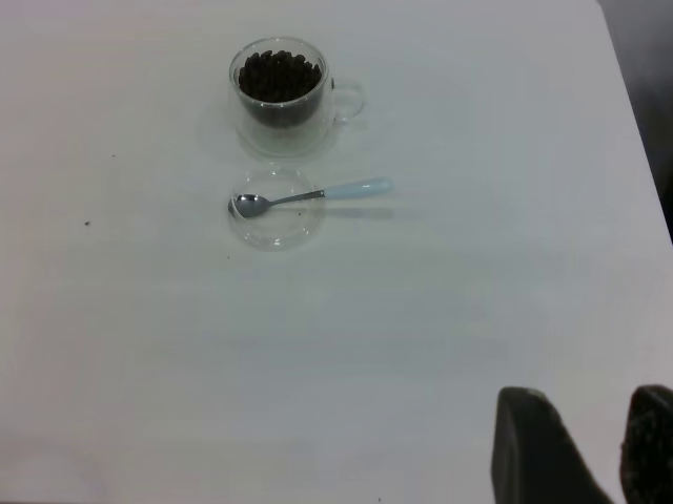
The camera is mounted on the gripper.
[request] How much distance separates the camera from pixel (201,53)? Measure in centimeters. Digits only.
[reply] 66.9
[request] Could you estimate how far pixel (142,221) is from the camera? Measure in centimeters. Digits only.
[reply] 56.1
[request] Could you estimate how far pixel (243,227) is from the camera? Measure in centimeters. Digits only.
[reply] 55.7
